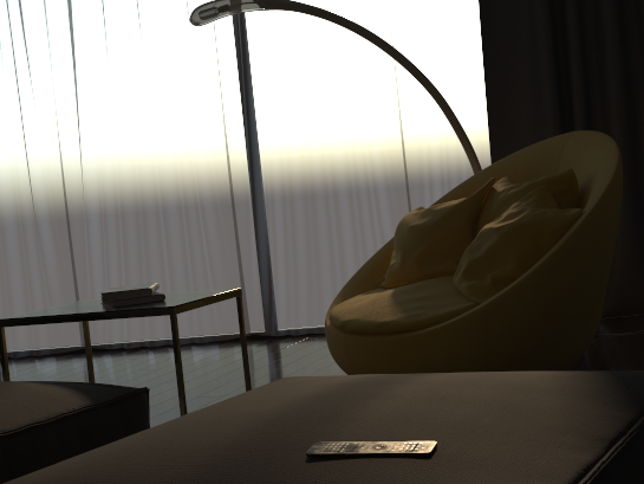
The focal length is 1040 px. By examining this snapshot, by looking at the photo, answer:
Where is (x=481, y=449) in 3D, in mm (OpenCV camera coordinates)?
(250, 325, 1623)

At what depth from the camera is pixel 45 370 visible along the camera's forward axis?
622 cm

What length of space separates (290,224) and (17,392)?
378 cm

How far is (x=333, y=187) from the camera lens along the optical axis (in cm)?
627

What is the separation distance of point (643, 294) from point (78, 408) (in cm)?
383

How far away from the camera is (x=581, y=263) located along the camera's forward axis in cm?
343

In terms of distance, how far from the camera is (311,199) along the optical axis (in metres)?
6.34

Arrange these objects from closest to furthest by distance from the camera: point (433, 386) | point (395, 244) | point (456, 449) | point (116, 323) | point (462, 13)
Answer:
1. point (456, 449)
2. point (433, 386)
3. point (395, 244)
4. point (462, 13)
5. point (116, 323)

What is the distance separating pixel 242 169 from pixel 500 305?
3360mm

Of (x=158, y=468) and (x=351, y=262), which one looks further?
(x=351, y=262)

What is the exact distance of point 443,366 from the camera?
3.49m

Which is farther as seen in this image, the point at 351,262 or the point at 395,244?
the point at 351,262

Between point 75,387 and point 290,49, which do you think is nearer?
point 75,387

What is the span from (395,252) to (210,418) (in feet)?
8.40

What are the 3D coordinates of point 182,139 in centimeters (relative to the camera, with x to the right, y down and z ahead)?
(-85, -64, 655)

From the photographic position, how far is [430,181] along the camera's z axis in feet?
20.0

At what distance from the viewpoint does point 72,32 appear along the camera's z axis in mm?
6628

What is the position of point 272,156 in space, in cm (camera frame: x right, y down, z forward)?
(-30, -52, 639)

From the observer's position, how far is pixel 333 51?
20.7 feet

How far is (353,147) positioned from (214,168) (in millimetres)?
892

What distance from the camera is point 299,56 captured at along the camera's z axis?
630 centimetres

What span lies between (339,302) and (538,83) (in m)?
1.90

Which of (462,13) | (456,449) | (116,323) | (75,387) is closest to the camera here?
(456,449)
